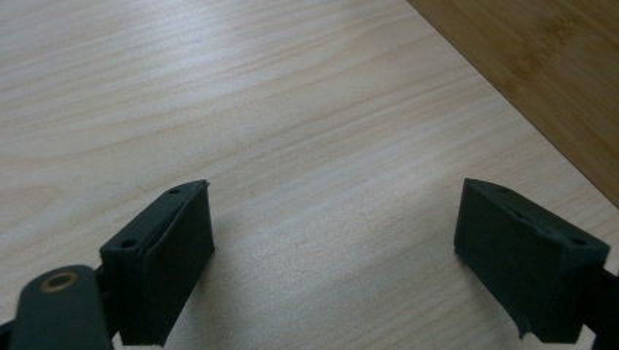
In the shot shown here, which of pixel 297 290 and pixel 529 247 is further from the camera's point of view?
pixel 297 290

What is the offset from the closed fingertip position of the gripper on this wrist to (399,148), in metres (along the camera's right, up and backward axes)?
(0.025, 0.018, -0.009)

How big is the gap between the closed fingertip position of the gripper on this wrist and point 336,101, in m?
0.043

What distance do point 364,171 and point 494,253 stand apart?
0.052 m

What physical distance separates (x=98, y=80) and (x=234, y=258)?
102 millimetres

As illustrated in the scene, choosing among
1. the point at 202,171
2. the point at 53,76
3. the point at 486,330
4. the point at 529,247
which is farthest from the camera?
the point at 53,76

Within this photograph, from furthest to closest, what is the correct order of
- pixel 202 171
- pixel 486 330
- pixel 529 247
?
1. pixel 202 171
2. pixel 486 330
3. pixel 529 247

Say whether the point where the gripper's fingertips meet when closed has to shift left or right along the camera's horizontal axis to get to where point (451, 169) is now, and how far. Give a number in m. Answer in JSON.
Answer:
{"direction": "right", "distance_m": 0.043}

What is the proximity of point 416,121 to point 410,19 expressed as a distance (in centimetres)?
6.6

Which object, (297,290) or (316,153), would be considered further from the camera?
(316,153)

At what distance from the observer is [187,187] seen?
0.080 m

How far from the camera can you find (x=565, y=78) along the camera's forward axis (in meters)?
0.109

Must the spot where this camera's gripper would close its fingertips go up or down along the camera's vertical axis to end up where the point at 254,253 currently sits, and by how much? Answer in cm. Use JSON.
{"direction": "down", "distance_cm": 1.8}

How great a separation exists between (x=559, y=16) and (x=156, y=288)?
0.463 feet

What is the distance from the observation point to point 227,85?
137mm

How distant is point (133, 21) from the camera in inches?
6.15

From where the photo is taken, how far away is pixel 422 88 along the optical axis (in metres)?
0.137

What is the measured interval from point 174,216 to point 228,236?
37 mm

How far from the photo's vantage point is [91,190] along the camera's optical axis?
0.111 metres

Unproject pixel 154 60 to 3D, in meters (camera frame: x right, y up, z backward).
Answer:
(-0.071, 0.052, -0.143)

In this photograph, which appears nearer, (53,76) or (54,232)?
(54,232)

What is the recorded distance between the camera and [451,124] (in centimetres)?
12.8

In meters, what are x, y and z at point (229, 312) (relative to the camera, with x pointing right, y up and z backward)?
(-0.024, -0.041, -0.093)

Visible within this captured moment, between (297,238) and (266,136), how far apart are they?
4.3 cm

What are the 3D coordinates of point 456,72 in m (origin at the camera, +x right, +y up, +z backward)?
(0.066, 0.047, -0.142)

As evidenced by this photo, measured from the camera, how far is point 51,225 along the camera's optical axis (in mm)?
105

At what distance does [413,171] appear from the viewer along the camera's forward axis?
117 millimetres
